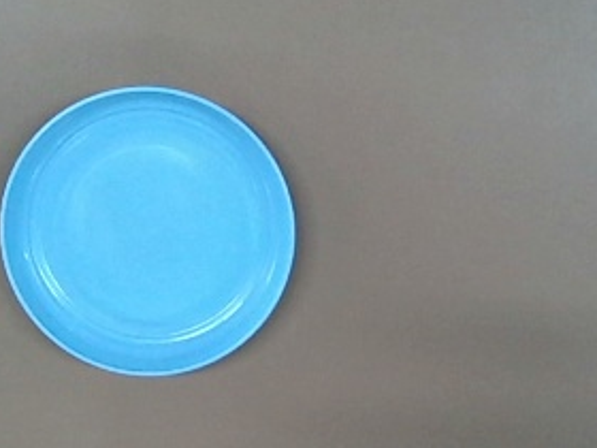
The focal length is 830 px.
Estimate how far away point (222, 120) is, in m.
0.553
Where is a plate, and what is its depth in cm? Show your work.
Position in the image: (146, 201)
Opposite edges: (1, 231), (293, 231)
Apparent span = 293 − 1 = 292 px
Real span ≈ 19.8 cm
Depth = focal length × real span / apparent span = 830 × 19.8 / 292 = 56.3 cm
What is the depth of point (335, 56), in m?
0.563
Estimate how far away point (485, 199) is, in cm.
58.6
